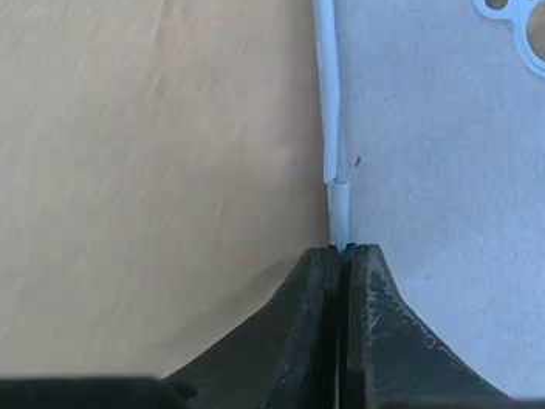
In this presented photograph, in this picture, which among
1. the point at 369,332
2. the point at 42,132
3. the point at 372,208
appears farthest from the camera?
the point at 372,208

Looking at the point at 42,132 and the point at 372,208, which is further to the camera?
the point at 372,208

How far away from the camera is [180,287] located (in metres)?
0.160

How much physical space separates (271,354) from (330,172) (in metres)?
0.072

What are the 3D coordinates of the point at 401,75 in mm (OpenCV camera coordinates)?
(31, -31, 157)

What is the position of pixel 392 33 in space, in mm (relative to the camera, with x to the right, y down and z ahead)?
(29, -41, 154)

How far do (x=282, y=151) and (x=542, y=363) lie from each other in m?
0.099

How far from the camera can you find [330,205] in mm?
158

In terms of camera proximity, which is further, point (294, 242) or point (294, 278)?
point (294, 242)

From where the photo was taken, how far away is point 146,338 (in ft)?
0.528

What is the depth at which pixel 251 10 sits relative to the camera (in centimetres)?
14.6

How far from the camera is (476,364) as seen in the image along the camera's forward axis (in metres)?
0.182

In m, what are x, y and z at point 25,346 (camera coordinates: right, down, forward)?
(-0.052, 0.030, 0.155)

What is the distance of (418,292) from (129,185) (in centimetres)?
7.8

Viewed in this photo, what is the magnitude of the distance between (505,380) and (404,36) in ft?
0.331

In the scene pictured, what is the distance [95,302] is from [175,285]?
0.056ft

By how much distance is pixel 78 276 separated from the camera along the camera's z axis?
0.154 m

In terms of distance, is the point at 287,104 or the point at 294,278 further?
the point at 287,104

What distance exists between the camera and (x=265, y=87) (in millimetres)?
152

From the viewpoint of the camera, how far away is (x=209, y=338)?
6.48 inches

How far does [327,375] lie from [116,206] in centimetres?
7.5

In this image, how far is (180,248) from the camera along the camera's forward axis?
0.157m

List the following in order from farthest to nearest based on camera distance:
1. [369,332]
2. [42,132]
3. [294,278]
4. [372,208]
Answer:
1. [372,208]
2. [42,132]
3. [294,278]
4. [369,332]
